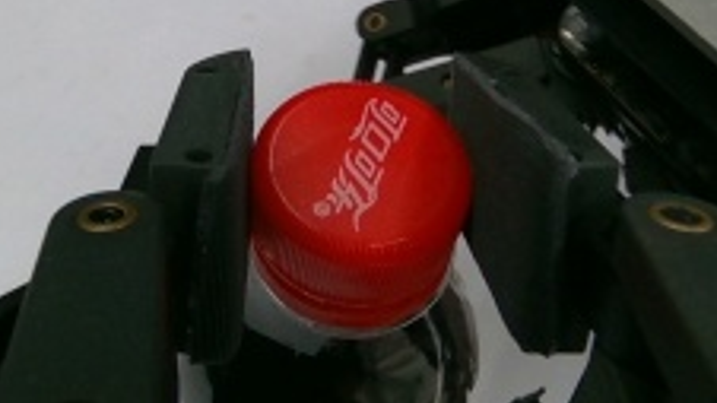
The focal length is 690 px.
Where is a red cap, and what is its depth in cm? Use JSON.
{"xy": [360, 182], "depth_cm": 9.0}
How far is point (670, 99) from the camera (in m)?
0.133
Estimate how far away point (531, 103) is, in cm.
8.9
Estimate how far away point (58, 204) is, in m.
0.294
